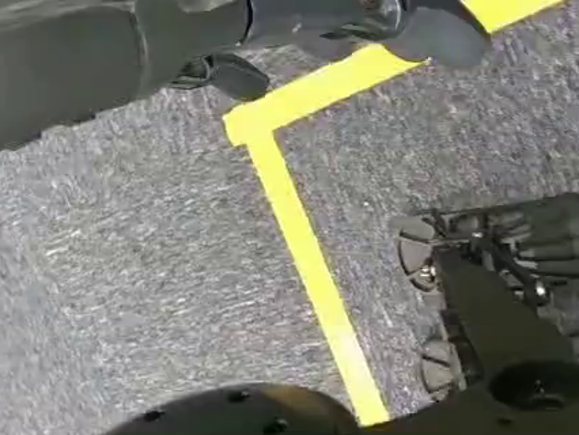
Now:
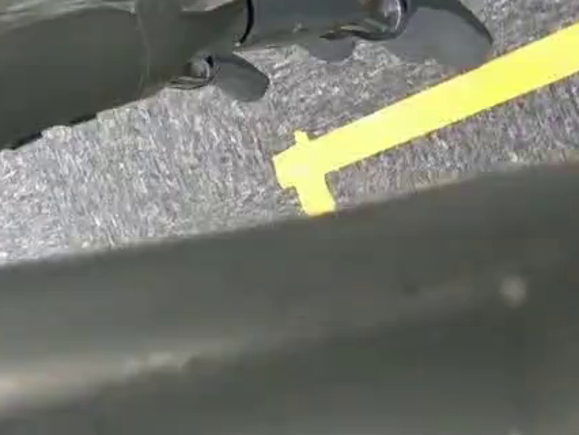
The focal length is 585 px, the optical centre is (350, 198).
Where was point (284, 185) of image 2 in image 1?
[235, 143]
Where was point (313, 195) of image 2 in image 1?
[262, 151]
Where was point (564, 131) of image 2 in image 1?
[500, 82]
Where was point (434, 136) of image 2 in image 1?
[377, 90]
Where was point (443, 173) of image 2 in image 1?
[387, 127]
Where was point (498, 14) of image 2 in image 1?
out of view
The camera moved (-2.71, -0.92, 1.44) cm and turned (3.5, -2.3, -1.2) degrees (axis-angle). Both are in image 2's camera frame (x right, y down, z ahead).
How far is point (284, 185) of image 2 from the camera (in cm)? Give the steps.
Same point in image 1: (235, 143)
Lens distortion: small
Without the rotation = (235, 143) rotated by (-3.5, 2.3, 1.2) degrees = (260, 177)
Parallax in x = 260 - 284 = -24 px
Pixels from centre = 260 - 350 = -90 px
Depth = (focal length * move right - pixels from centre * move ahead) / parallax = (585 * (-2.71) - (-90) * 1.44) / (-24) = (-1585.35 - (-129.6)) / (-24) = -1455.75 / (-24) = 60.7 cm
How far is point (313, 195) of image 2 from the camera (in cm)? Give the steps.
Same point in image 1: (262, 151)
Lens distortion: small
Without the rotation = (262, 151) rotated by (-3.5, 2.3, 1.2) degrees = (287, 185)
Parallax in x = 287 - 313 = -26 px
Pixels from centre = 287 - 350 = -63 px
Depth = (focal length * move right - pixels from centre * move ahead) / parallax = (585 * (-2.71) - (-63) * 1.44) / (-26) = (-1585.35 - (-90.72)) / (-26) = -1494.63 / (-26) = 57.5 cm
